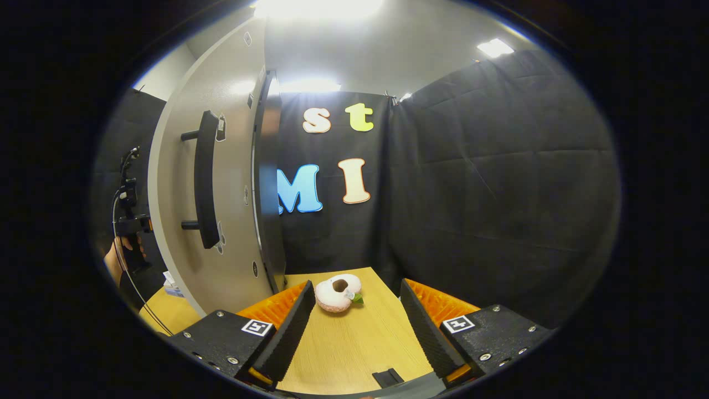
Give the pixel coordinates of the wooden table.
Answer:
(355,343)

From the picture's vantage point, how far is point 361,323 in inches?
17.93

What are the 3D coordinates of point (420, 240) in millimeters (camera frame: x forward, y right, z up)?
(820, 322, -206)

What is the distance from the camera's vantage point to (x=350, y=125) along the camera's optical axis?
104.3 centimetres

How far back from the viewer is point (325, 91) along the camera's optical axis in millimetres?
1049

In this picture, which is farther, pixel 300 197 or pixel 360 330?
pixel 300 197

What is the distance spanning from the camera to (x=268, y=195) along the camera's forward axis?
0.53m

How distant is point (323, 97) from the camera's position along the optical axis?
1.04 meters

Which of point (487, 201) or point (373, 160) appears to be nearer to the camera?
point (487, 201)

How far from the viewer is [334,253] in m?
0.97

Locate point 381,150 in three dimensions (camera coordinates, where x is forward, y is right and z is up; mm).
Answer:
(1059, 168, 378)

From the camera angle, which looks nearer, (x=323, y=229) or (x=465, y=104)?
(x=465, y=104)

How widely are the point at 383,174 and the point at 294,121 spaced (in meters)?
0.69

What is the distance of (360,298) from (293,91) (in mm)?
1486

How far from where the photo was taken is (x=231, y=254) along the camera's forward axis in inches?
9.05

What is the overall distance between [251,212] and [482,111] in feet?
2.93

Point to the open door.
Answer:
[221, 200]

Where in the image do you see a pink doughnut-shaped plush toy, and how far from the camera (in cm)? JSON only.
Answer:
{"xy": [338, 292], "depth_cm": 54.5}

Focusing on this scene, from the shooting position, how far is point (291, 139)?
0.96 m

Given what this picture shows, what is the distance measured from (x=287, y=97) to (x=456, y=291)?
163.4cm
